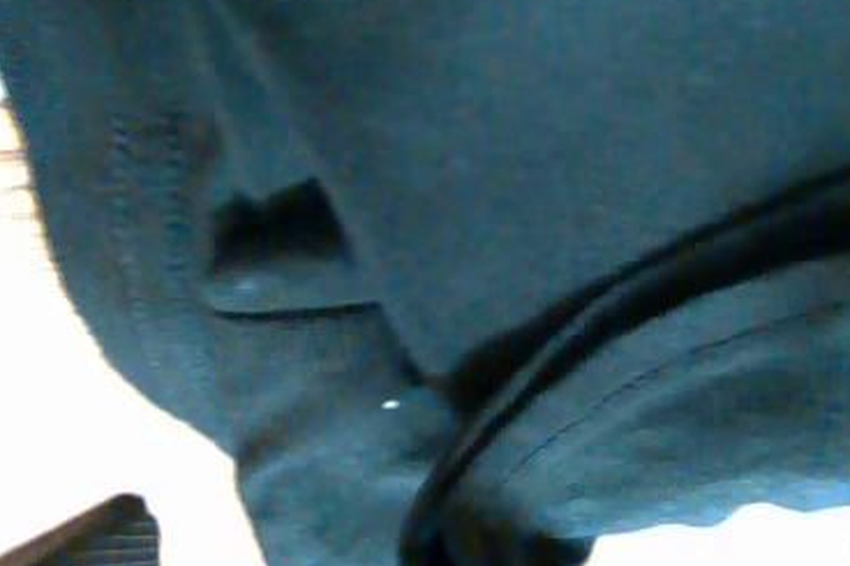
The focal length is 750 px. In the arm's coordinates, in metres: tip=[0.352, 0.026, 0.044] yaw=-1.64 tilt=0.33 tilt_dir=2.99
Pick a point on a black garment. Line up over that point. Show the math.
Black garment: pixel (636, 190)
Going straight down, the gripper lands at: (516, 269)
Gap right in the picture ≈ 0.019 m
Gap up in the picture ≈ 0.014 m
Picture right, in the arm's axes = (cos(yaw), sin(yaw)) = (cos(-1.64), sin(-1.64)) = (-0.069, -0.998)
Picture up, in the arm's axes = (-sin(yaw), cos(yaw)) = (0.998, -0.069)
Move = gap right * picture right + gap up * picture up = 0.019 * (-0.069, -0.998) + 0.014 * (0.998, -0.069) = (0.013, -0.020) m
Goal = tip + move = (0.352, 0.026) + (0.013, -0.020) = (0.365, 0.006) m
Distance to move = sqrt(0.013^2 + (-0.020)^2) = 0.024 m
Lined up before the move (within 0.02 m)? 0.024 >= 0.02, so no
